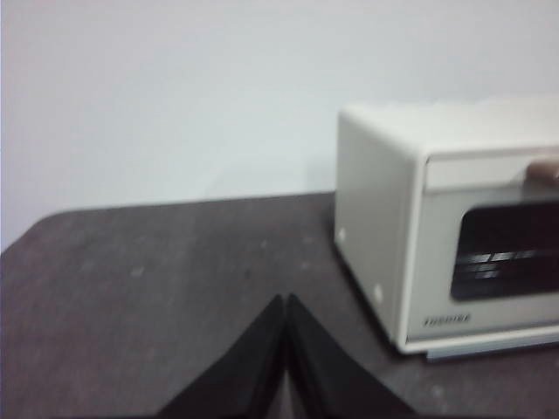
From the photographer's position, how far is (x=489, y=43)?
69.8cm

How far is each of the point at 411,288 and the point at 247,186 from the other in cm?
48.5

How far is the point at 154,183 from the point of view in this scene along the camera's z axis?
72.7cm

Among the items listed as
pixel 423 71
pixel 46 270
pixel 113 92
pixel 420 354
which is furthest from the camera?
pixel 423 71

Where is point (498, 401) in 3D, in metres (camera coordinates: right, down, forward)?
(0.170, 0.155, 0.320)

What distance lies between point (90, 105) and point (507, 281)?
25.52 inches

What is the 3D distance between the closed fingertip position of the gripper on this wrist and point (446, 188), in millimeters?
196

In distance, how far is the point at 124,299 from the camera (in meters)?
0.461

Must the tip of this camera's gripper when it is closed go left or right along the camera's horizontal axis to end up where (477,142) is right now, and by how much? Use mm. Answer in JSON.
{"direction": "right", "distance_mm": 131}

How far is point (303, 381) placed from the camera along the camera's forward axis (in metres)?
0.080

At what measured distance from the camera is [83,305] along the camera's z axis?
45.2cm

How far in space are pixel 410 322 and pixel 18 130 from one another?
67.9 centimetres

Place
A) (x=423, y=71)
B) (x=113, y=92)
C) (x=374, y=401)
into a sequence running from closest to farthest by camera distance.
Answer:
1. (x=374, y=401)
2. (x=113, y=92)
3. (x=423, y=71)

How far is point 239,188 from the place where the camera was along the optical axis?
75.2 cm

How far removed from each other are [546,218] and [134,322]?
395mm

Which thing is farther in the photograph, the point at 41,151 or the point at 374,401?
the point at 41,151

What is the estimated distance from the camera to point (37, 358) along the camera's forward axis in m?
0.377

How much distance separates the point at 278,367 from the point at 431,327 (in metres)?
0.267

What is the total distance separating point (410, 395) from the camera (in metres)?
0.327

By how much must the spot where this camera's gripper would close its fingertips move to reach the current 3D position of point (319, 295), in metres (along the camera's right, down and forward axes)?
(0.037, 0.070, 0.337)

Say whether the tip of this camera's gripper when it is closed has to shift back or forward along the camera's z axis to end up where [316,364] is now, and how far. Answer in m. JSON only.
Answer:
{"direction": "back", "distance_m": 0.044}

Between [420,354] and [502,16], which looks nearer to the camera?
[420,354]

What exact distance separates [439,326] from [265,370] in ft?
0.942

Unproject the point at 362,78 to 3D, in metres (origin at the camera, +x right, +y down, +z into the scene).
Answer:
(0.133, -0.231, 0.697)

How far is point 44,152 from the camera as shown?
2.232 ft

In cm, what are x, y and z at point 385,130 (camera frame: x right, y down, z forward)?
(8.3, -6.6, 33.1)

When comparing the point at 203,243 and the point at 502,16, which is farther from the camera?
the point at 502,16
